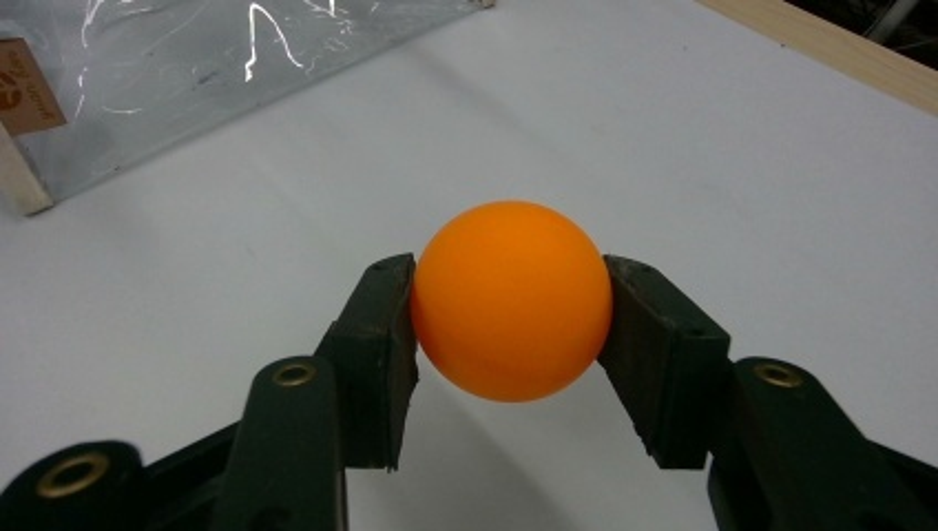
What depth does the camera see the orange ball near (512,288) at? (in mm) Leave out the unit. 76
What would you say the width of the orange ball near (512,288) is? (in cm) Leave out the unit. 3.5
